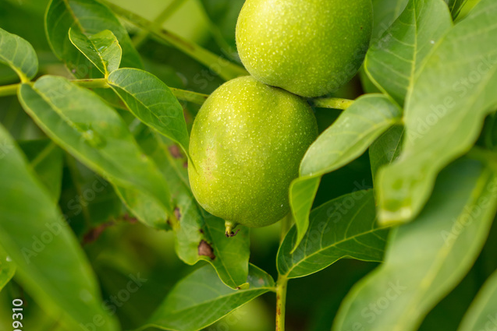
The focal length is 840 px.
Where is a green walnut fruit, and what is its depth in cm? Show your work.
Location: (248, 150)
Endpoints: (229, 220), (267, 86)
Apparent size = sqrt((267 - 229)^2 + (220 - 86)^2) = 139 px
Actual size ≈ 5.0 cm
Distance from the camera = focal length * actual size / apparent size = 840 * 5.0 / 139 = 30.2 cm
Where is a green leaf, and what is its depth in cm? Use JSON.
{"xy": [414, 276], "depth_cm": 22.4}
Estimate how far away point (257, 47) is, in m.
0.31
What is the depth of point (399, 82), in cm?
26.6
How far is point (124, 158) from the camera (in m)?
0.25
